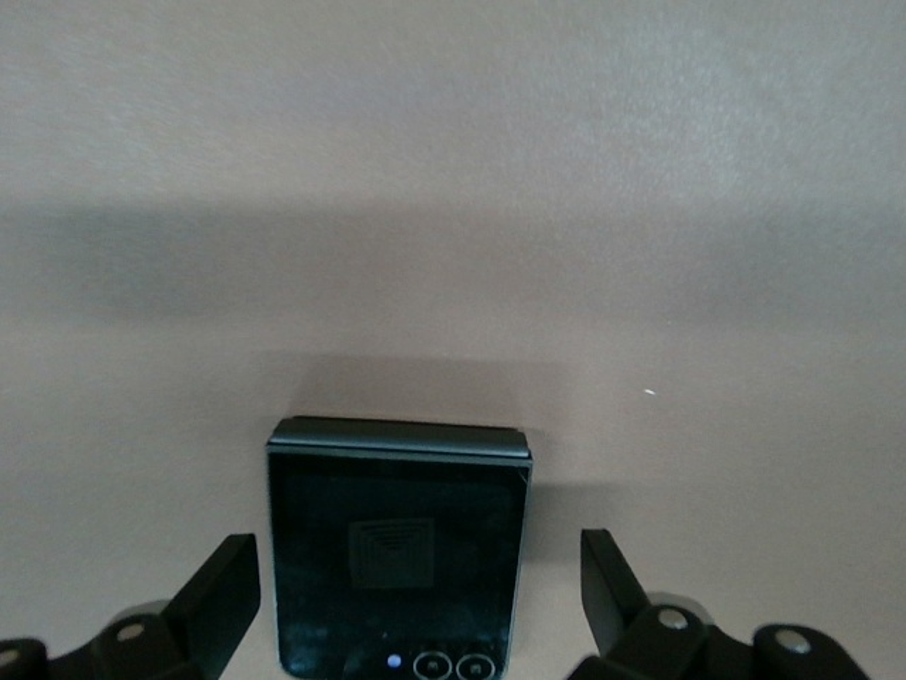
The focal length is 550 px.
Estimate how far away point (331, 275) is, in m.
0.148
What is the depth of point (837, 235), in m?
0.146
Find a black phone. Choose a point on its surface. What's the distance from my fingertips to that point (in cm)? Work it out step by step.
Where the fingertips would meet: pixel (420, 541), depth ≈ 16.4 cm
Black phone: pixel (398, 544), depth ≈ 15.0 cm
Ahead = object depth - fingertip depth = 15.0 - 16.4 = -1.4 cm
Right of the fingertips ≈ -0.5 cm
Down from the fingertips ≈ -0.4 cm
Total distance = √(ahead² + right² + down²) = √((-1.4)² + (-0.5)² + (-0.4)²) = 1.5 cm
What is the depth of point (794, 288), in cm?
15.0
